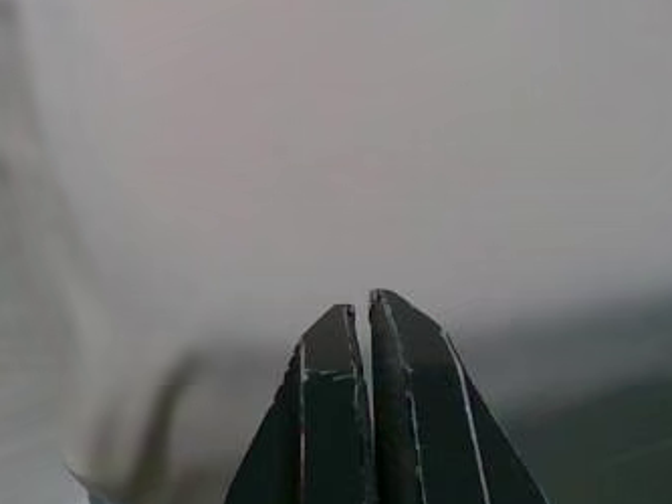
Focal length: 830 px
1. From where this photo was taken, how far away is the mattress at (x=416, y=123) in cm? Tell me briefly.
Roughly 21.5 cm from the viewpoint.
2. What's the camera depth reading for pixel (x=204, y=384) in cm? Tell me briefly.
18.7 cm or so.
3. Would you say pixel (x=192, y=206) lies more than 14 cm from where the camera is? Reply YES or NO.
YES.
4. How far into the scene is pixel (x=116, y=170), counting from the camera in cm? Tell me briefly.
It's roughly 20.7 cm from the lens.
5. How far are pixel (x=83, y=174) and the mattress at (x=416, y=123) from each other in cm? Tell me briefly.
approx 8.8 cm
6. Can you measure pixel (x=204, y=384) to pixel (x=109, y=436) in cm? Tell me briefly.
roughly 2.7 cm
